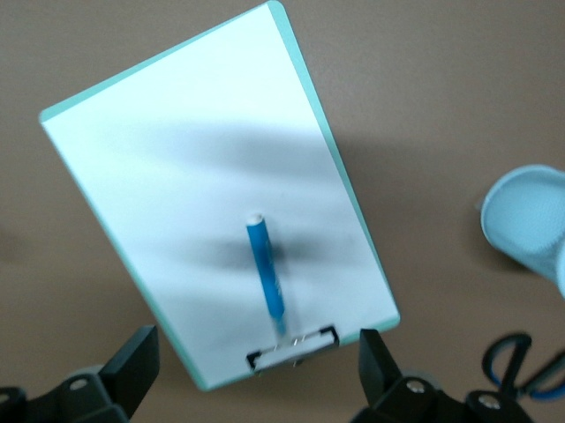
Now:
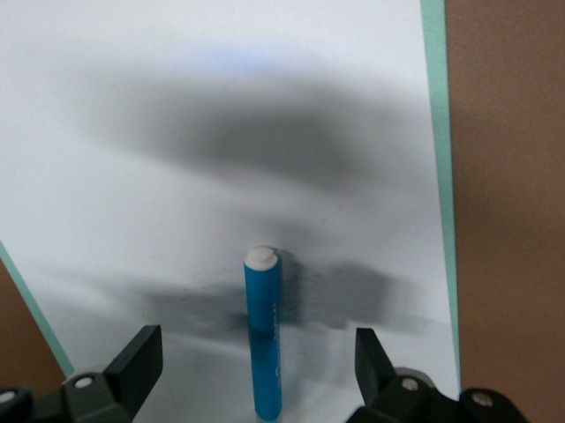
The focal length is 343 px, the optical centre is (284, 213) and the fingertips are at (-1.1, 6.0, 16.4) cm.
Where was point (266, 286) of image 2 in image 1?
[260, 235]
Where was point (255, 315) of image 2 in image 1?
[257, 252]
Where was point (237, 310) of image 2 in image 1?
[247, 255]
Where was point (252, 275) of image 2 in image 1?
[251, 229]
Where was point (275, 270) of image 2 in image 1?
[262, 224]
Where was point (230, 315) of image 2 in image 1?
[244, 259]
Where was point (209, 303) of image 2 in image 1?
[231, 254]
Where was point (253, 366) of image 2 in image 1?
[262, 283]
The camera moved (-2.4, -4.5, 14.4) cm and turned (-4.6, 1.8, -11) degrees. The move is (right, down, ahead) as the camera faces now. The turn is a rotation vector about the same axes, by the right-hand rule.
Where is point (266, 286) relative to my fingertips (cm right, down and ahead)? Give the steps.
Same point in image 1: (260, 235)
Lens distortion: small
Corrected for the turn = (260, 235) rotated by (4.6, -1.8, 11) degrees = (248, 202)
Disparity in y = 202 - 286 = -84 px
Pixels from centre = 202 - 213 = -11 px
Depth = (focal length * move down - pixels from centre * move ahead) / disparity = (343 * (-4.5) - (-11) * 14.4) / (-84) = (-1543.5 - (-158.4)) / (-84) = -1385.1 / (-84) = 16.5 cm
Right of the camera = (x - centre x) * depth / focal length = (266 - 284) * 16.5 / 343 = -0.9 cm
Down from the camera = (y - centre y) * depth / focal length = (286 - 213) * 16.5 / 343 = 3.5 cm
From the fingertips = (right, down, depth) - fingertips = (-0.9, 3.5, 16.5) - (-1.1, 6.0, 16.4) = (0.2, -2.5, 0.1) cm
Would closing now pinch that exact spot? no
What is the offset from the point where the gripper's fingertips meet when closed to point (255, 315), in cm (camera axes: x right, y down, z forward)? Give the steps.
Same point in image 1: (257, 252)
Lens distortion: small
Corrected for the turn = (257, 252) rotated by (4.6, -1.8, 11) degrees = (242, 218)
Disparity in y = 218 - 315 = -97 px
Pixels from centre = 218 - 213 = 5 px
Depth = (focal length * move down - pixels from centre * move ahead) / disparity = (343 * (-4.5) - 5 * 14.4) / (-97) = (-1543.5 - 72) / (-97) = -1615.5 / (-97) = 16.7 cm
Right of the camera = (x - centre x) * depth / focal length = (255 - 284) * 16.7 / 343 = -1.4 cm
Down from the camera = (y - centre y) * depth / focal length = (315 - 213) * 16.7 / 343 = 5.0 cm
From the fingertips = (right, down, depth) - fingertips = (-1.4, 5.0, 16.7) - (-1.1, 6.0, 16.4) = (-0.3, -1.0, 0.3) cm
Would closing now pinch that exact spot? yes
